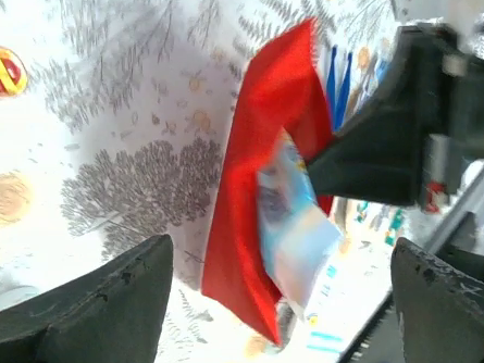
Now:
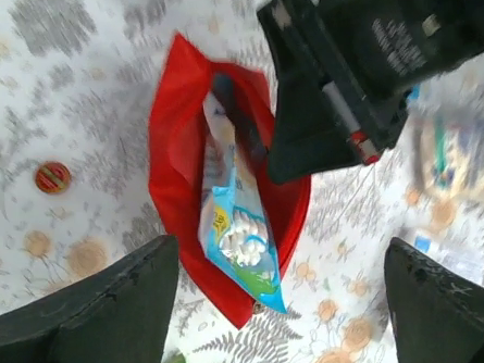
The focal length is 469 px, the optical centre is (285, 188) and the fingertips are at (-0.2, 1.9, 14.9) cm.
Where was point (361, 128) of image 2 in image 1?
[444, 182]
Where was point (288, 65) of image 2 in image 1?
[403, 99]
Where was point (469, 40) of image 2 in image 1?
out of view
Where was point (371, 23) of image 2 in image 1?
out of view
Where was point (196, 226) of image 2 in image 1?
[255, 219]
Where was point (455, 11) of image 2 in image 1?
out of view
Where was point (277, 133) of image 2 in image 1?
[335, 148]
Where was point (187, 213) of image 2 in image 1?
[251, 205]
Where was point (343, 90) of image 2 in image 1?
[451, 146]
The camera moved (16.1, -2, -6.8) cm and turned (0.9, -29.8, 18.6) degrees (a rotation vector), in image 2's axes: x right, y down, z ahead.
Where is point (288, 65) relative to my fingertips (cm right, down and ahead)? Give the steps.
Match in image 1: (403, 99)
Lens distortion: small
Without the rotation = (403, 99) rotated by (-0.9, 29.8, -18.6) degrees = (677, -11)
Disparity in x = 677 - 288 = 389 px
Pixels from centre = 677 - 285 = 392 px
Depth = (focal length * move right - pixels from centre * move ahead) / disparity = (469 * 16.1 - 392 * (-6.8)) / 389 = (7550.9 - (-2665.6)) / 389 = 10216.5 / 389 = 26.3 cm
Right of the camera = (x - centre x) * depth / focal length = (288 - 285) * 26.3 / 469 = 0.2 cm
Down from the camera = (y - centre y) * depth / focal length = (65 - 188) * 26.3 / 469 = -6.9 cm
From the fingertips = (right, down, depth) - fingertips = (0.2, -6.9, 26.3) - (-0.2, 1.9, 14.9) = (0.4, -8.8, 11.4) cm
Would the fingertips close on that exact spot? no
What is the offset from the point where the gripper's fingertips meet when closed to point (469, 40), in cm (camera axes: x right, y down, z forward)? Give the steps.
Match in image 1: out of view, so can't triangulate
Estimated depth ≈ 21.3 cm
Right of the camera = (x - centre x) * depth / focal length = (469 - 285) * 21.3 / 469 = 8.4 cm
Down from the camera = (y - centre y) * depth / focal length = (40 - 188) * 21.3 / 469 = -6.7 cm
From the fingertips = (right, down, depth) - fingertips = (8.4, -6.7, 21.3) - (-0.2, 1.9, 14.9) = (8.6, -8.6, 6.4) cm
Would the fingertips close on that exact spot? no
